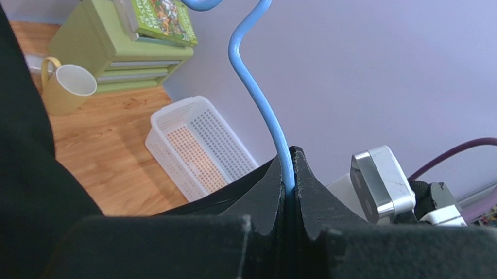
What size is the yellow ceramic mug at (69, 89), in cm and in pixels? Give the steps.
Real size ≈ 10.9 cm
Edge pixels: (68, 64), (70, 113)
Size in the image = √((70 - 68)² + (113 - 64)²) = 49 px
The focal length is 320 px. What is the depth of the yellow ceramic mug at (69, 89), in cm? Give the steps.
Distance from the camera = focal length · real size / size in the image = 320 · 10.9 / 49 = 71.2 cm
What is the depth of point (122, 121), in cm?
83.9
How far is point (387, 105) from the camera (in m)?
0.853
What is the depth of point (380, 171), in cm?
19.0
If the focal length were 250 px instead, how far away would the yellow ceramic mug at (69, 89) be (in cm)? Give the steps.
Distance from the camera = focal length · real size / size in the image = 250 · 10.9 / 49 = 55.6 cm
